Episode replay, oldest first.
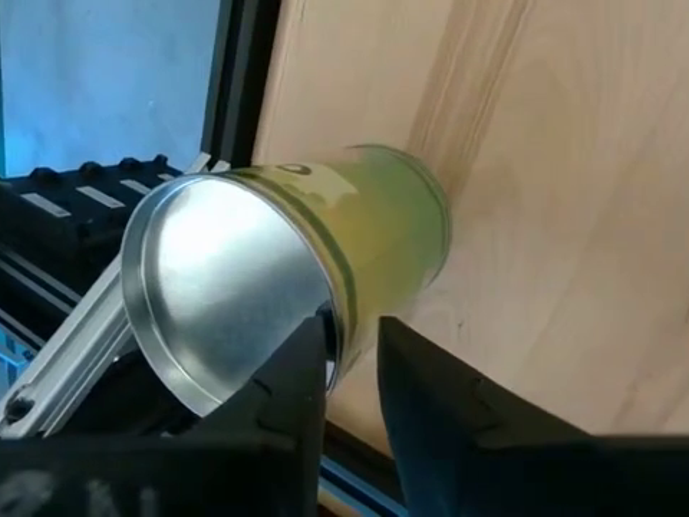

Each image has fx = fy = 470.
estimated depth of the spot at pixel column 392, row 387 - 9.5 cm
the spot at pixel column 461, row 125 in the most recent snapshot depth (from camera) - 15.8 cm
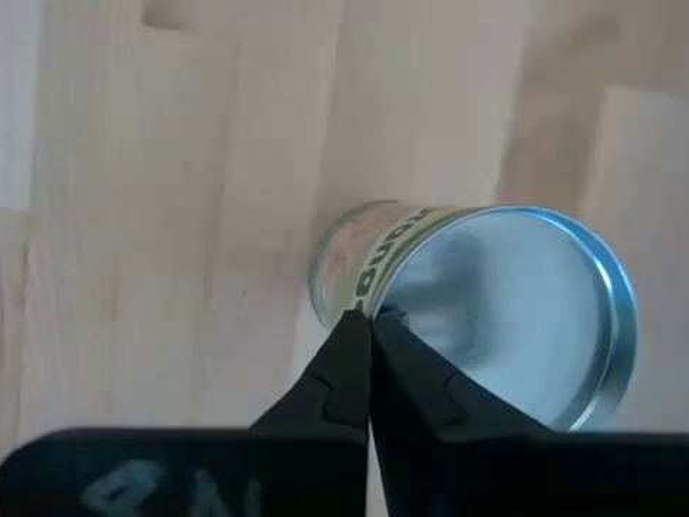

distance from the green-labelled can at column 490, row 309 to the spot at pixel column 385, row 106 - 13.0 cm
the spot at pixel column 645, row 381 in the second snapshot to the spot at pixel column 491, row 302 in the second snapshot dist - 19.0 cm
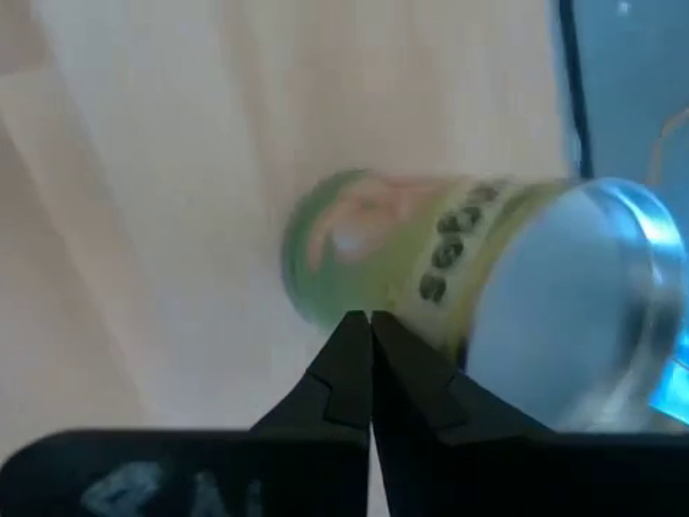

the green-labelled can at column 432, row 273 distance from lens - 11.2 cm
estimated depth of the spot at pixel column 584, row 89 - 160.7 cm
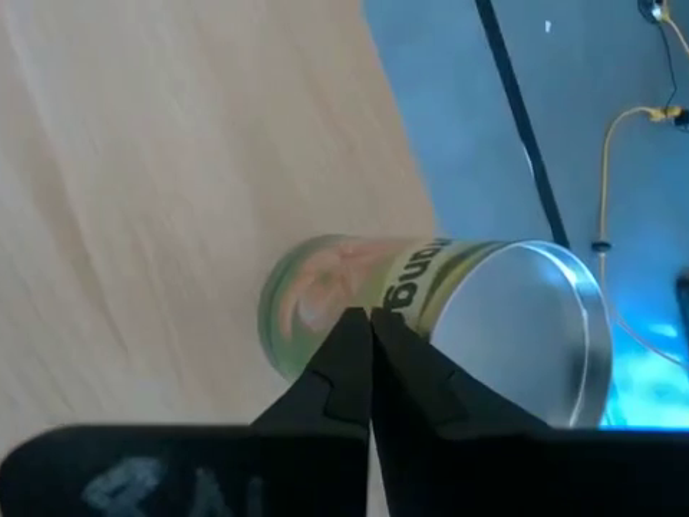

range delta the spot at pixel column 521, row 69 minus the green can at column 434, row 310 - 153.6 cm
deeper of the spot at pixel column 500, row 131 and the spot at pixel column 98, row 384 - the spot at pixel column 500, row 131
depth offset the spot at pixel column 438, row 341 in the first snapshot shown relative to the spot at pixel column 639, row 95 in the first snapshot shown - 4.9 cm
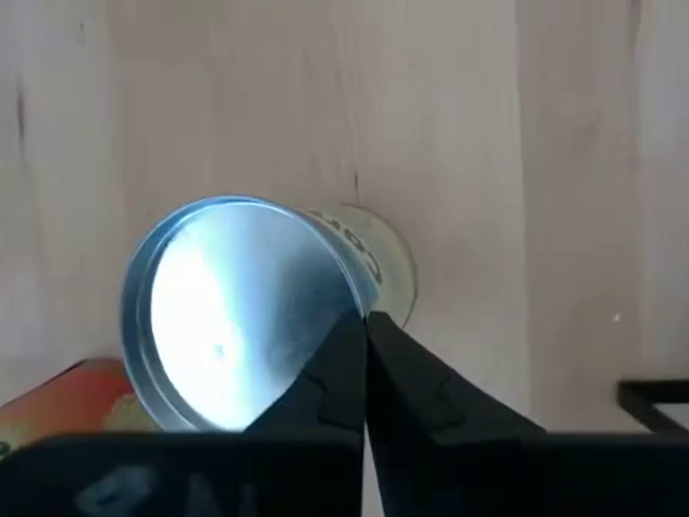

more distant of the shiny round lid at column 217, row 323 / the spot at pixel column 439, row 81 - the spot at pixel column 439, row 81
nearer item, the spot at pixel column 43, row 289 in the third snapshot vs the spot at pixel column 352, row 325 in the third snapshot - the spot at pixel column 352, row 325 in the third snapshot
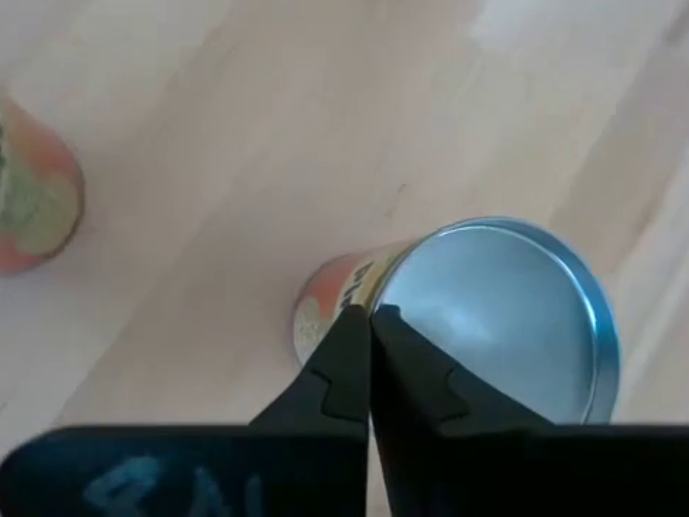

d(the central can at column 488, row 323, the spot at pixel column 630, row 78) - 22.7 cm
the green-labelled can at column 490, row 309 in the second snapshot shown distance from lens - 14.5 cm
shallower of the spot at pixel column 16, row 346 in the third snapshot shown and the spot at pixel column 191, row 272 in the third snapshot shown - the spot at pixel column 191, row 272 in the third snapshot shown
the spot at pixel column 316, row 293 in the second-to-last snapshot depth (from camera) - 11.7 cm
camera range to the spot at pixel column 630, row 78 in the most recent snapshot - 27.3 cm
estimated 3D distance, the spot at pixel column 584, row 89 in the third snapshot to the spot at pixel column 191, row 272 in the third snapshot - 178.0 cm
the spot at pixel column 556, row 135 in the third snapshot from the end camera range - 175.0 cm
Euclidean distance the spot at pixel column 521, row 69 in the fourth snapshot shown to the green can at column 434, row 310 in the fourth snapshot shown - 177.5 cm
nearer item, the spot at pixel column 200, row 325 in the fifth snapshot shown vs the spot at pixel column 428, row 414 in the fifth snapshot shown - the spot at pixel column 428, row 414 in the fifth snapshot shown
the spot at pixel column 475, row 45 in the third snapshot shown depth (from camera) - 19.3 cm
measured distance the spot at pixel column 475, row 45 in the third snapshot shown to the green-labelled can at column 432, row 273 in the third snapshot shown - 12.6 cm
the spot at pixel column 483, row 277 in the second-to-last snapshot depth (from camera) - 21.8 cm
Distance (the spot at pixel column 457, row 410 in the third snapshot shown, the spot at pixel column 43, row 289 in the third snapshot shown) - 27.6 cm
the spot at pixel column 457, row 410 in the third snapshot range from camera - 6.3 cm
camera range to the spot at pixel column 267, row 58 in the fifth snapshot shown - 21.3 cm
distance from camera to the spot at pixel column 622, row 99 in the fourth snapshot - 193.2 cm
